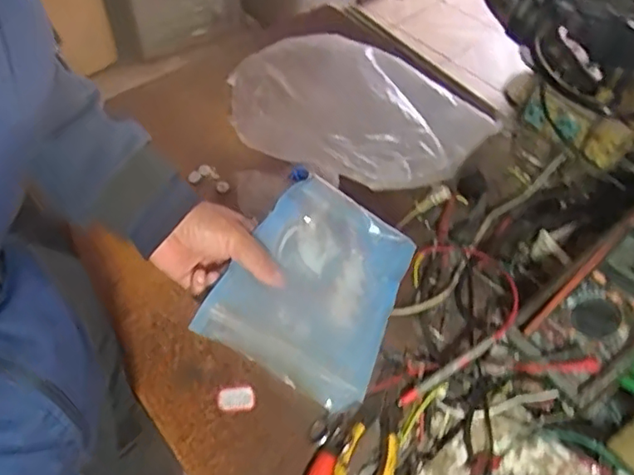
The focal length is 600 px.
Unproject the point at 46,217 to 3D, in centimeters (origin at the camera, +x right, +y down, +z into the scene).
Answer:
(-22.0, -1.6, 48.6)

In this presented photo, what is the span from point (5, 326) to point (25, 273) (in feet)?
0.141

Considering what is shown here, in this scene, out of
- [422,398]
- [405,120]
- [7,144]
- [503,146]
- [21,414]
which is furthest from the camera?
[503,146]

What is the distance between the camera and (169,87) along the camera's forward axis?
2.328 m

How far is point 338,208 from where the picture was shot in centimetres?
60.2

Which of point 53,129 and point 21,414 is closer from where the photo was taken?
point 21,414

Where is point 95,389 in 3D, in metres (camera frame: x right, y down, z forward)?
(-0.170, 0.116, 0.455)

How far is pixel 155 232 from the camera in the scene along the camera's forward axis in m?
0.523

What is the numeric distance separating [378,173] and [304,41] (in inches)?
7.94

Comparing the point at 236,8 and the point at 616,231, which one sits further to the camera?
the point at 236,8

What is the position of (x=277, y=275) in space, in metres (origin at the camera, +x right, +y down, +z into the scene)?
(-0.035, 0.034, 0.528)

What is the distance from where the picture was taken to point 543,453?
0.570m

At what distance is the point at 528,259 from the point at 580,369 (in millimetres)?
189

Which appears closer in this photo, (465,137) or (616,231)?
(616,231)

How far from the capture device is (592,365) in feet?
1.871

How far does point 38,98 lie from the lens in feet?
1.606

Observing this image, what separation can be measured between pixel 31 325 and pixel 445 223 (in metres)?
0.506

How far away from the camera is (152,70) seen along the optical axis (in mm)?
2336

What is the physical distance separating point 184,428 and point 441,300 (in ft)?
1.021

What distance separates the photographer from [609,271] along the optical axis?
0.615m

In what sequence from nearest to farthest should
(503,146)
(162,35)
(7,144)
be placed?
(7,144) < (503,146) < (162,35)

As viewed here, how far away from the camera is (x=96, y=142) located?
0.490 metres

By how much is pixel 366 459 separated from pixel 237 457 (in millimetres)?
130
